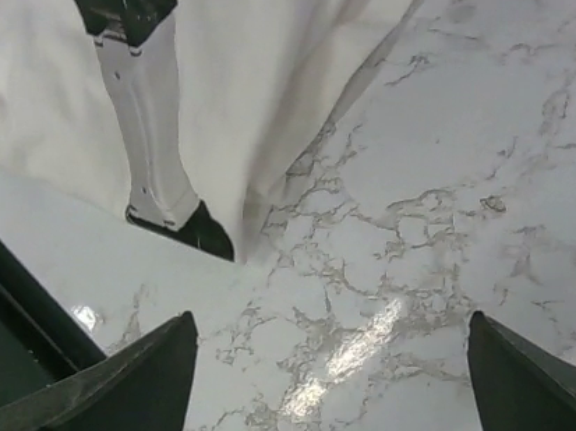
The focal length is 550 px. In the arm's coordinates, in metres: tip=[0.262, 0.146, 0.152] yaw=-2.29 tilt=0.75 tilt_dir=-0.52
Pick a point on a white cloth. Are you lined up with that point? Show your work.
White cloth: at (289, 3)
Spot straight below the gripper: (382, 259)
Error right in the image ≈ -0.037 m
Error up in the image ≈ 0.119 m
Image right, in the arm's axes = (cos(yaw), sin(yaw)) = (cos(-2.29), sin(-2.29)) = (-0.659, -0.752)
Image up, in the arm's axes = (-sin(yaw), cos(yaw)) = (0.752, -0.659)
Move = error right * image right + error up * image up = -0.037 * (-0.659, -0.752) + 0.119 * (0.752, -0.659) = (0.114, -0.051) m
Goal = tip + move = (0.262, 0.146) + (0.114, -0.051) = (0.376, 0.095) m
Distance to move = sqrt(0.114^2 + (-0.051)^2) = 0.125 m
Lined up (within 0.02 m)? 0.125 >= 0.02, so no
